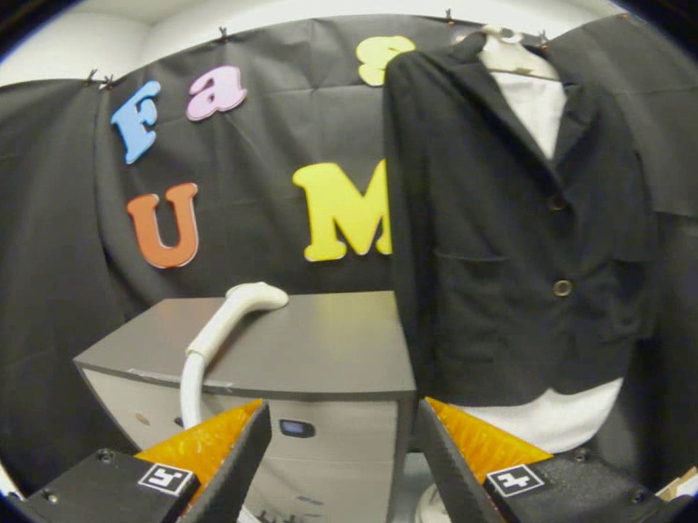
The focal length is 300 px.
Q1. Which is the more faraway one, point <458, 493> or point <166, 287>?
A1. point <166, 287>

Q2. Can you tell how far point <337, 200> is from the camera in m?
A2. 0.828

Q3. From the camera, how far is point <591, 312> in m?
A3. 0.322

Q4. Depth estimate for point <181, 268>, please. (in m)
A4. 0.886

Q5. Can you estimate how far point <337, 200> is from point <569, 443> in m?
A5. 0.875

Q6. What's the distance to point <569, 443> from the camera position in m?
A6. 0.331

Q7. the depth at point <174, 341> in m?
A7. 0.404

